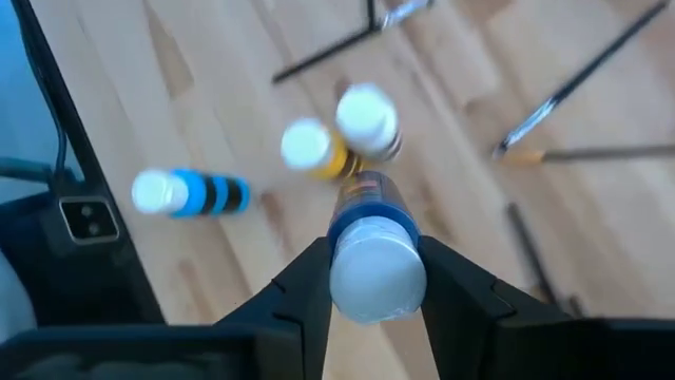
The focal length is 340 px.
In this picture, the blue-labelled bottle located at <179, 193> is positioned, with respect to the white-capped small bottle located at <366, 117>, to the left.
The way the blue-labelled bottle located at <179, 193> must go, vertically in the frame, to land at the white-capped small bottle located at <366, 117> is up.
